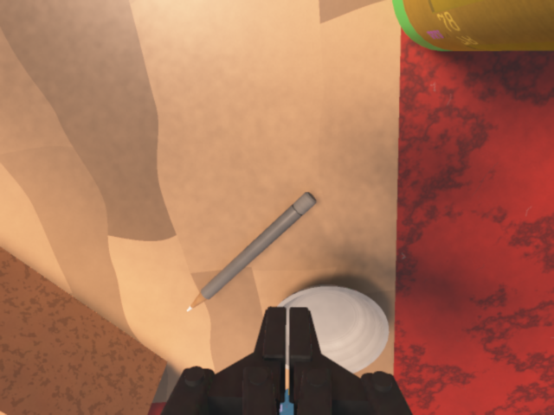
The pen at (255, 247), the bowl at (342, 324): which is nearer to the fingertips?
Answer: The pen.
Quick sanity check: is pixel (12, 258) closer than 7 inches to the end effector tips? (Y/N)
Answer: N.
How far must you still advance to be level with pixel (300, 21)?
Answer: 3.8 inches.
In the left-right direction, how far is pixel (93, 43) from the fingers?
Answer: 3.9 inches left.
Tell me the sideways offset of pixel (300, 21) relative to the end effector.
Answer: 0.2 inches right.
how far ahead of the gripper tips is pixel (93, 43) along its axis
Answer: 3.7 inches.
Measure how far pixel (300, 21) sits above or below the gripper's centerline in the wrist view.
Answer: 4.0 inches up.
